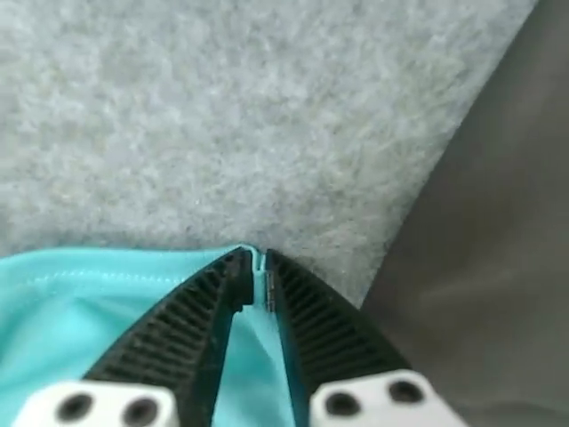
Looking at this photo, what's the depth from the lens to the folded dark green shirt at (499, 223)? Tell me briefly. 4.0 in, roughly.
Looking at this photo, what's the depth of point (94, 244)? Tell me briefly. 4.7 in, roughly.
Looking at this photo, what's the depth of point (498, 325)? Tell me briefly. 4.5 in, roughly.
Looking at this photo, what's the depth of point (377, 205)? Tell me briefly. 4.4 in, roughly.
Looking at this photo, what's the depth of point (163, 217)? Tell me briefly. 4.6 in, roughly.
